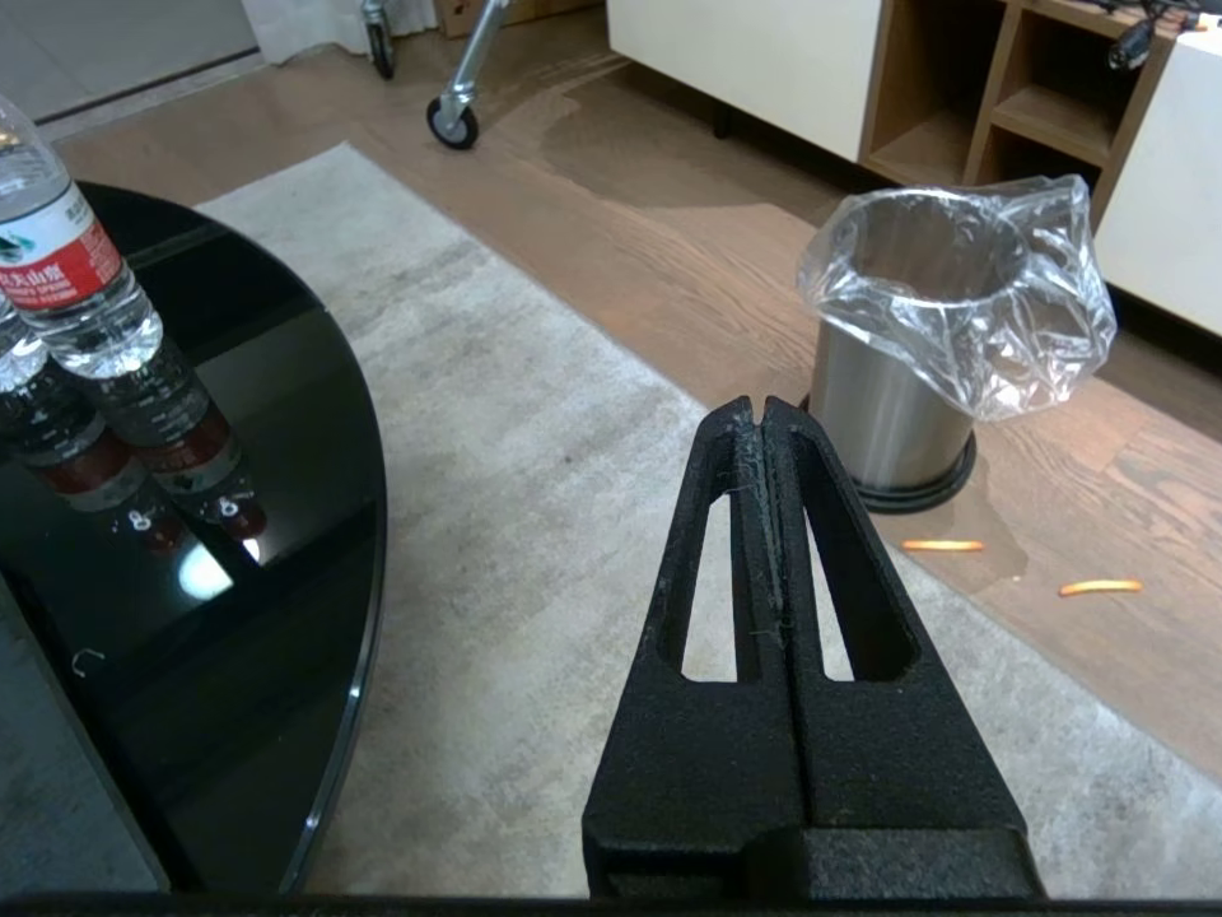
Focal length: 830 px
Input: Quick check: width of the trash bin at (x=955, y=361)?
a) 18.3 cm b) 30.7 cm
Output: b) 30.7 cm
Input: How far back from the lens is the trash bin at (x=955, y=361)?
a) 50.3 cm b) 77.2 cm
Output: b) 77.2 cm
